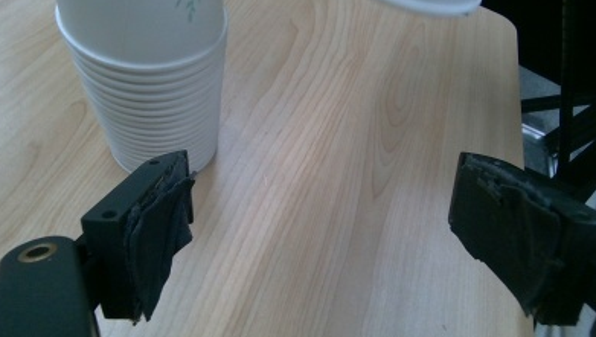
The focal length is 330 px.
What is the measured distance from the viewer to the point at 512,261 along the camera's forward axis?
0.07 meters

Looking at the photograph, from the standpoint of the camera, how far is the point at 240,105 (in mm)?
263

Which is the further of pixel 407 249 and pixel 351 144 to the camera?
pixel 351 144

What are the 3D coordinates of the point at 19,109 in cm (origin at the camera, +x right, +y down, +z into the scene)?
(-18.9, -4.0, 21.6)

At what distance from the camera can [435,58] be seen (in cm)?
36.1

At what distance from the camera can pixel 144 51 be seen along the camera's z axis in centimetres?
12.9

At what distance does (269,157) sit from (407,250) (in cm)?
11.8

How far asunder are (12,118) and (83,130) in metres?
0.04

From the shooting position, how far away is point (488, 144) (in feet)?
1.02

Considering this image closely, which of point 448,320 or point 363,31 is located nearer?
point 448,320

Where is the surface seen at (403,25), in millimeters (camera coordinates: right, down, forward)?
(120, -164, 379)

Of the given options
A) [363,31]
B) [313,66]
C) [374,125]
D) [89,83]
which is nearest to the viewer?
[89,83]

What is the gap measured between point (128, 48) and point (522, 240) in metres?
0.14

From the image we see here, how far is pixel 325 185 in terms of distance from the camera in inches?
9.63

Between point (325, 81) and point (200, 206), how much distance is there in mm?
161

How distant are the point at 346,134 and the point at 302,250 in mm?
107

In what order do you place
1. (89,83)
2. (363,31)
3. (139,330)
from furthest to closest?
(363,31) > (139,330) > (89,83)

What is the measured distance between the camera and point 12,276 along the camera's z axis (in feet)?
0.18

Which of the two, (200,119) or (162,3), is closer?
(162,3)

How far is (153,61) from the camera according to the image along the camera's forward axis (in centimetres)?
13.4

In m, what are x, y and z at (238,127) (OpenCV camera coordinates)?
(-0.046, -0.032, 0.252)

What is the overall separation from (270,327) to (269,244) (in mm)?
48

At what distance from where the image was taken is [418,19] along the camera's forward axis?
1.288 ft
